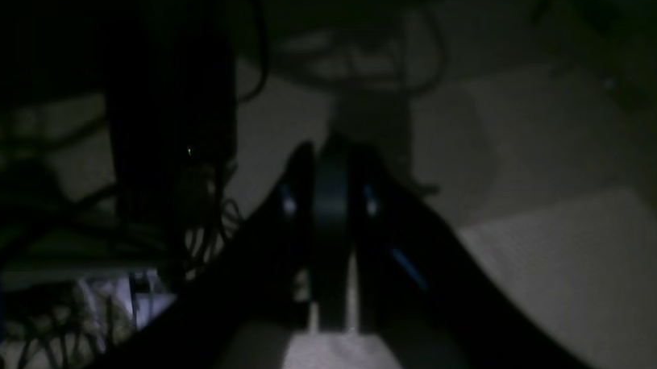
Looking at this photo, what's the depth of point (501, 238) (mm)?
226 millimetres.
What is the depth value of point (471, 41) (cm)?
23.7 centimetres.
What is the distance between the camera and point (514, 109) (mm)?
234 millimetres.
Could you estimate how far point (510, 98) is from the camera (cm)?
23.4 centimetres.
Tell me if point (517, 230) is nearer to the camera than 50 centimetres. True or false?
True.
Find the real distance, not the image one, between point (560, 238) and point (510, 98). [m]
0.079 metres.
